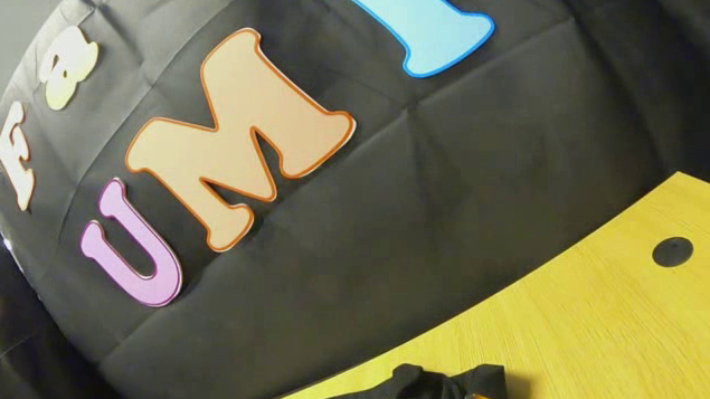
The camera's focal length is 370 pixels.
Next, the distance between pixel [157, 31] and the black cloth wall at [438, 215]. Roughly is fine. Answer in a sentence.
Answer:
I'd say 64 cm.
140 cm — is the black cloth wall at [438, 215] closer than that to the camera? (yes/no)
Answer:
yes
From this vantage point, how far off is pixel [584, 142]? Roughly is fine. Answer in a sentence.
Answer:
It's roughly 49 cm from the lens.
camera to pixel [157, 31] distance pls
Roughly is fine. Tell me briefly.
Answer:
Depth: 56 cm.
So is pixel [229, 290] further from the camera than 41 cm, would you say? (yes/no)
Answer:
yes
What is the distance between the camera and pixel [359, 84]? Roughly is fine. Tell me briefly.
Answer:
Roughly 54 cm from the viewpoint.
